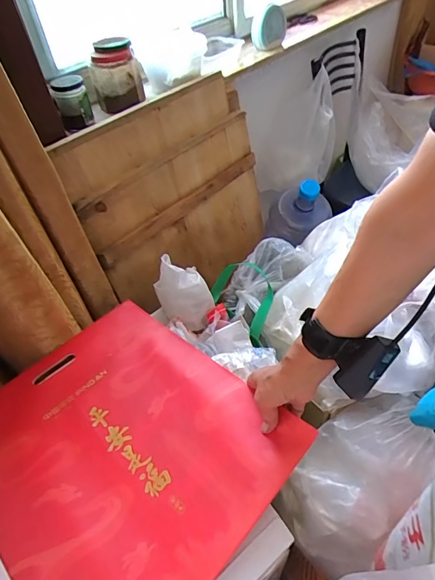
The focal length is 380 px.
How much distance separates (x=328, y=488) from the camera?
67.5cm

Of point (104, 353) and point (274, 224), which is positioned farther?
point (274, 224)

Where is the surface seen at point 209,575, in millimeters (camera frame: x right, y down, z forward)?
(-9, 322, 430)

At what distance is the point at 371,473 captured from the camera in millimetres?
648

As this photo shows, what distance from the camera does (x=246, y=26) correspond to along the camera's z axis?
115.8cm

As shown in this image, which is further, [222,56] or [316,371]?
[222,56]

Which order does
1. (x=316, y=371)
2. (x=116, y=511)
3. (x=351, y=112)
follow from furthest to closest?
(x=351, y=112), (x=116, y=511), (x=316, y=371)

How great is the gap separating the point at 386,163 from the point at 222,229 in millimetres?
659

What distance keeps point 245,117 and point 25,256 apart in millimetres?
707

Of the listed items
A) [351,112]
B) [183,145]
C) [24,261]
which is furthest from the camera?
[351,112]

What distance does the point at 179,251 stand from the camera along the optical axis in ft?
3.29

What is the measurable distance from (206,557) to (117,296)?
1.920 feet

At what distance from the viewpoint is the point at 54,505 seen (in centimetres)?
49.7

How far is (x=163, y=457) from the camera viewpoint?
0.54 m

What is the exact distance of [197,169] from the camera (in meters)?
0.94

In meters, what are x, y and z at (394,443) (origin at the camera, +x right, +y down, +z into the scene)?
(0.296, 0.257, 0.636)

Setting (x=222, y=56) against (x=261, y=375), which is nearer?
(x=261, y=375)

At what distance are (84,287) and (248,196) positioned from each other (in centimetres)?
56.0

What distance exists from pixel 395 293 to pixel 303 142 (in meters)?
1.06

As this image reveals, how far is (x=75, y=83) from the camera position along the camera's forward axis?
75.4 cm

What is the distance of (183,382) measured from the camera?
0.61 meters

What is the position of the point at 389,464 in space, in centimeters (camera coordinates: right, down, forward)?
(28.6, 29.0, 63.2)

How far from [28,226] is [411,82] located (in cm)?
165.9
